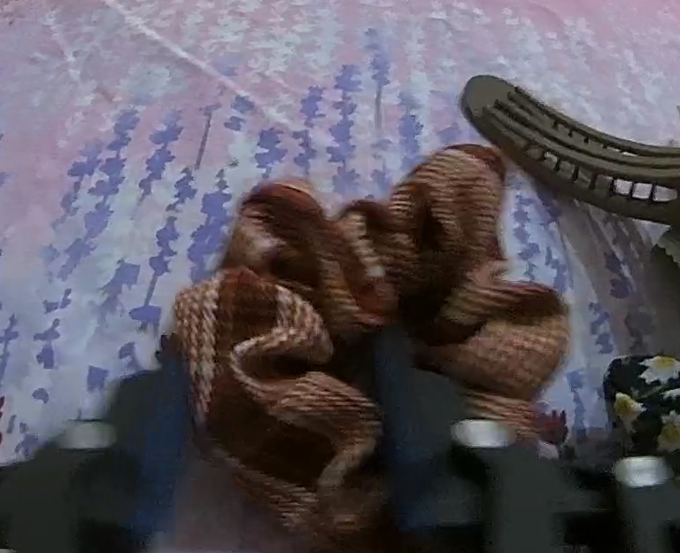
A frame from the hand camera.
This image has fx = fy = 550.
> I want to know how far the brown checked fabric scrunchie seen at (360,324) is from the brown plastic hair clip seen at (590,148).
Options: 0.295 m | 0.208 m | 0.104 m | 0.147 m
0.104 m
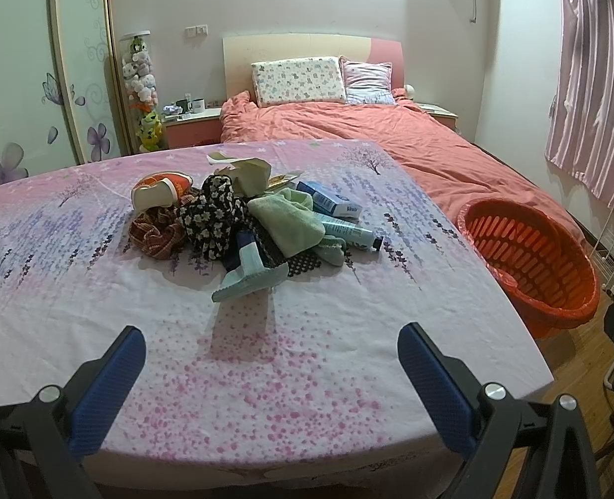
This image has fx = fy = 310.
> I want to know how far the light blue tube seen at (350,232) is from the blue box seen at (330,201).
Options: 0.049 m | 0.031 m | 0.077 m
0.049 m
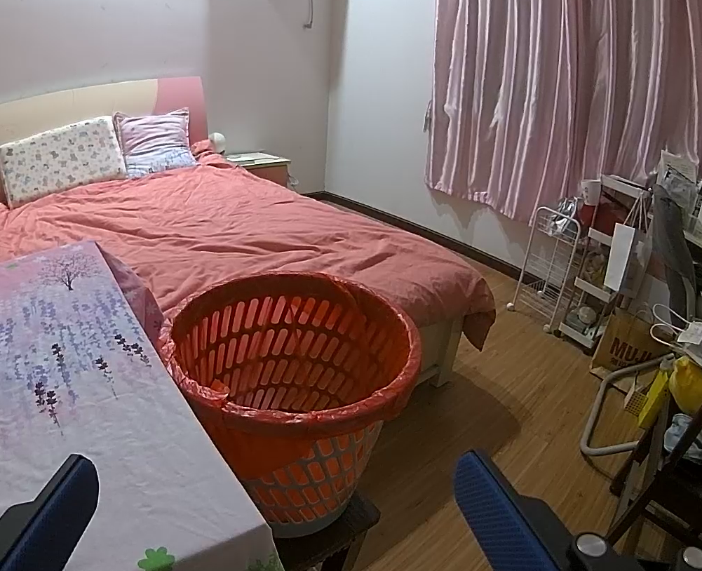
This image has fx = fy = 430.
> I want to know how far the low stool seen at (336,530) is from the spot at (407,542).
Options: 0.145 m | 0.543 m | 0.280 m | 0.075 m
0.543 m
